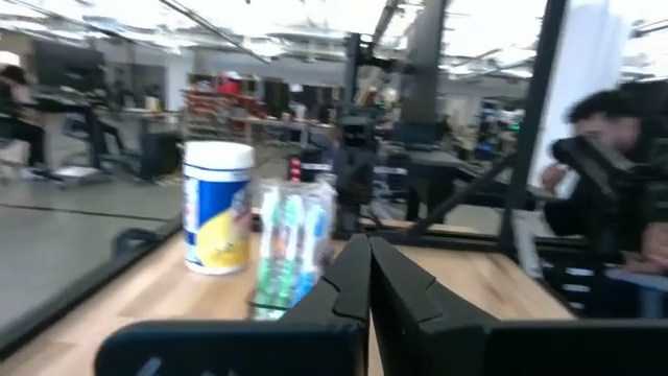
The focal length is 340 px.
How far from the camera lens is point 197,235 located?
21.78 inches

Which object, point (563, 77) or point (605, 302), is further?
point (563, 77)

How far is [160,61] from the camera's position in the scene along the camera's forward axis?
14.126ft

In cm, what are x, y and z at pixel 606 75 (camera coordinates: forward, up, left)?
(284.1, 98.6, -229.1)

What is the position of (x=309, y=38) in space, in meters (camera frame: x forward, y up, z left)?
(4.422, 2.016, 0.362)

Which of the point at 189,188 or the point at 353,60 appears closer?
the point at 189,188

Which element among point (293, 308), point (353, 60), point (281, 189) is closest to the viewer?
point (293, 308)

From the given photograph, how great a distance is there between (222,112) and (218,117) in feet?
0.290

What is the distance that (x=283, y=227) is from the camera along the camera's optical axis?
34.1 cm

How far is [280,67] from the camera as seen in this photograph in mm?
4522

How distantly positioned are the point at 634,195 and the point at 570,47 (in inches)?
113.56

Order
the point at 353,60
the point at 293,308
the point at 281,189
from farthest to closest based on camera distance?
1. the point at 353,60
2. the point at 281,189
3. the point at 293,308

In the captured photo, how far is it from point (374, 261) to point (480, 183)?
754mm

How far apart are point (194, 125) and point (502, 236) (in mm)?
4405

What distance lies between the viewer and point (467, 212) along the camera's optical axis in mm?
850

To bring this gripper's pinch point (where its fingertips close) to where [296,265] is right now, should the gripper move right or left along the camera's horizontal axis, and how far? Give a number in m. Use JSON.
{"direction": "left", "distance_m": 0.051}

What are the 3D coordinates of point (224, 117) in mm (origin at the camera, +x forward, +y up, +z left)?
(4442, 978, 1475)

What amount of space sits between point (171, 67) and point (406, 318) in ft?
16.591

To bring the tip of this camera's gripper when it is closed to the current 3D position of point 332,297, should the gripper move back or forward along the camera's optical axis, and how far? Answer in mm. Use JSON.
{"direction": "back", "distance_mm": 43}

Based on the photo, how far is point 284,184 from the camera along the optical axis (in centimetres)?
35.8

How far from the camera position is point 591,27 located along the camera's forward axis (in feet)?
9.107

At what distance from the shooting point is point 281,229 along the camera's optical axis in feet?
1.122

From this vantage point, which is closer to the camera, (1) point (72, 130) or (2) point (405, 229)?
(2) point (405, 229)

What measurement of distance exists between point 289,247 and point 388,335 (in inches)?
10.72

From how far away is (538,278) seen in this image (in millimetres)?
656

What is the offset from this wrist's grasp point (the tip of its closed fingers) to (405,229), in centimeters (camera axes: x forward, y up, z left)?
(68.0, -6.8, -14.9)

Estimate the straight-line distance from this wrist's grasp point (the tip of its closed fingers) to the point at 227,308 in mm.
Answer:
433
